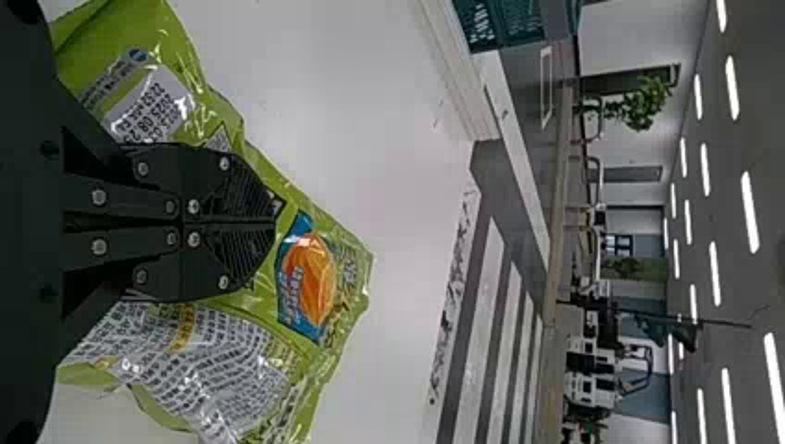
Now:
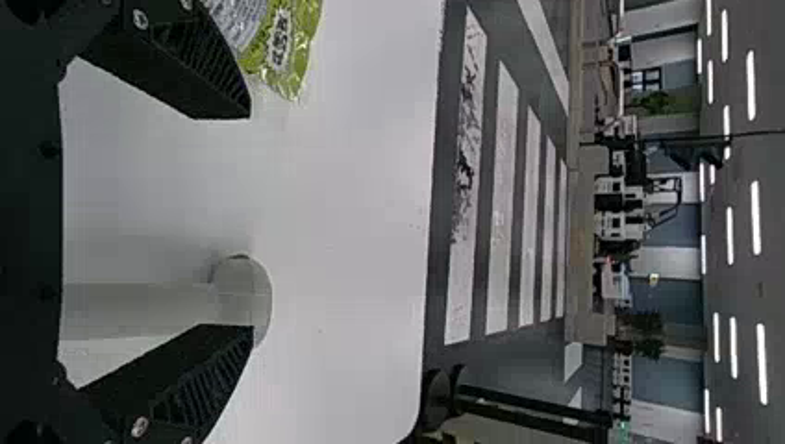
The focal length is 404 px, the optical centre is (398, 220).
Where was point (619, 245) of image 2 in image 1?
[589, 411]
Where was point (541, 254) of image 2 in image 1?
[510, 416]
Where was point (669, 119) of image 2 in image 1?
[639, 285]
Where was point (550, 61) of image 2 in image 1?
[534, 216]
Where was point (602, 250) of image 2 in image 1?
[571, 413]
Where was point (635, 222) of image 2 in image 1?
[606, 389]
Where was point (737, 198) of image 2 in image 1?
[708, 382]
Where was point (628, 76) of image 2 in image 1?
[602, 239]
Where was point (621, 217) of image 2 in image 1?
[592, 381]
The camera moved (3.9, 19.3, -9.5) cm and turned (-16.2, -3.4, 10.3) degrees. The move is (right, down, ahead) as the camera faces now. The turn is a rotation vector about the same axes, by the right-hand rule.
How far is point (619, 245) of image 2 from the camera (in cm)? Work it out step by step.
In image 1: (589, 411)
Lens distortion: small
With the camera's turn undone = (589, 411) rotated by (16.2, 3.4, -10.3) degrees = (623, 253)
Disparity in y = 253 - 245 = 8 px, too small to triangulate
Depth by eye: about 918.0 cm
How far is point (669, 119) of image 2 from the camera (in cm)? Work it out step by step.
In image 1: (639, 285)
Lens distortion: small
With the camera's turn undone = (639, 285) rotated by (16.2, 3.4, -10.3) degrees = (673, 122)
Disparity in x = 673 - 669 = 4 px, too small to triangulate
Depth by eye: about 1223.9 cm
